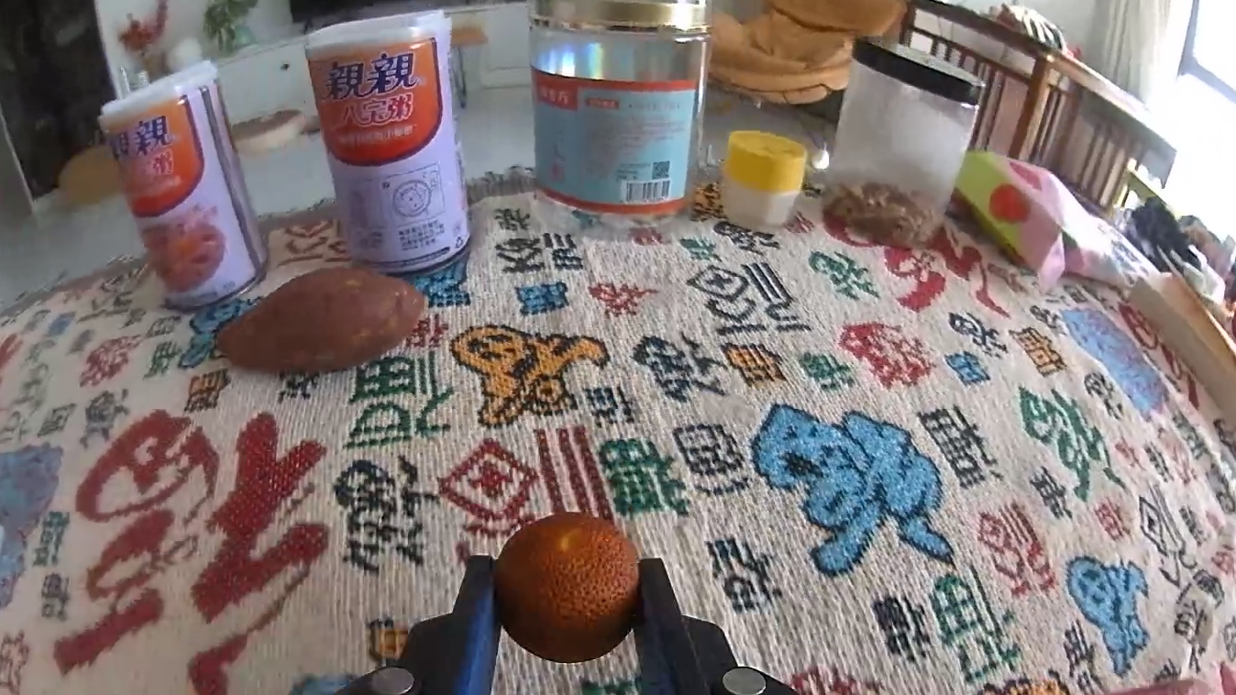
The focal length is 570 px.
<question>The small rough-skinned orange fruit seen at (567, 577) width? Roughly is fine.</question>
<answer>About 27 mm, judging by the image.</answer>
<question>What's the z-distance of the small rough-skinned orange fruit seen at (567, 577) from the camera? Roughly is fine.</question>
<answer>Maybe 102 mm.</answer>
